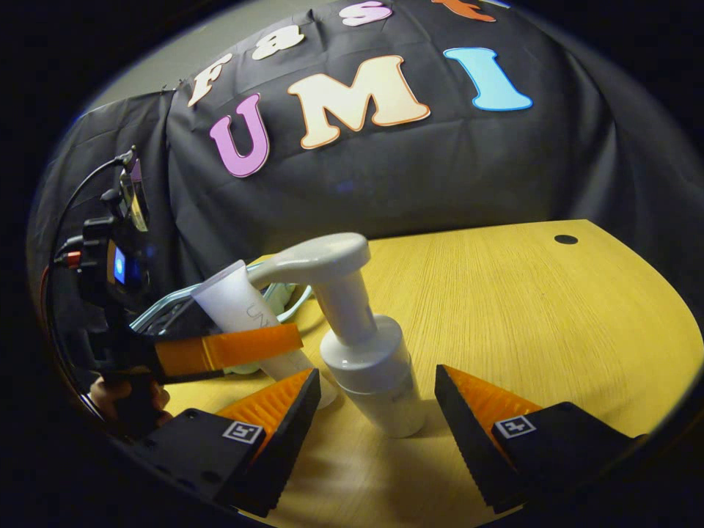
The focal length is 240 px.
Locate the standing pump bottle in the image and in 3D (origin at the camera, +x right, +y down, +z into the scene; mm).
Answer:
[365, 359], at (6, 52, 104)

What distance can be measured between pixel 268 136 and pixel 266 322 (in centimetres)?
69.2

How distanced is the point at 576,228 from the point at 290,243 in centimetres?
86.4

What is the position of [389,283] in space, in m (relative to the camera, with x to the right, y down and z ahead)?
(0.070, 0.041, 0.429)

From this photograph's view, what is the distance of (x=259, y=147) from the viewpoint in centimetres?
62.6

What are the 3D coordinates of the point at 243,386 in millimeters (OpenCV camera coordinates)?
(-163, 198, 272)

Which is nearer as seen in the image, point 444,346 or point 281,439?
point 281,439

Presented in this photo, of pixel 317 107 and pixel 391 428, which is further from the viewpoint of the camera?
pixel 317 107

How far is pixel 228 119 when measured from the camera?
596 mm

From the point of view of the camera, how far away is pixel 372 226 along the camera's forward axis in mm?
663

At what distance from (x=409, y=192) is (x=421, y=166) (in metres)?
0.09

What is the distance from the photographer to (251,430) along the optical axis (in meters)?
0.07

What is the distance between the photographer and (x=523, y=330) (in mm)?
215

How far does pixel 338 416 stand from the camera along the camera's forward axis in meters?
0.20

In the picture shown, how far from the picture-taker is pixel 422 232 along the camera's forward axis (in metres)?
0.63

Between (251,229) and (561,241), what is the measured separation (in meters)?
0.92

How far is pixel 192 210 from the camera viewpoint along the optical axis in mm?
839

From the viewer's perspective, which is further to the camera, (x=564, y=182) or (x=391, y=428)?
(x=564, y=182)
